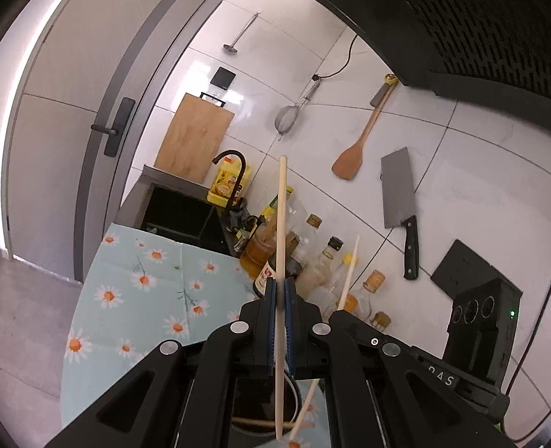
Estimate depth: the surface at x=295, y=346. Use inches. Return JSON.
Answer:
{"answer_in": 2.9}
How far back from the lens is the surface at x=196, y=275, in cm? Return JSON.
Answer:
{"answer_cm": 53.7}
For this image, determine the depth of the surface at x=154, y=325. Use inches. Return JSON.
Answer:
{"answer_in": 13.4}
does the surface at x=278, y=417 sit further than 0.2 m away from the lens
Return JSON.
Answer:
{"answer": false}
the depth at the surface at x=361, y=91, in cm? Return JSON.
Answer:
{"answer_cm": 63.4}
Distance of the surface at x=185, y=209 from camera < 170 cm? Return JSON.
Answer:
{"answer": true}
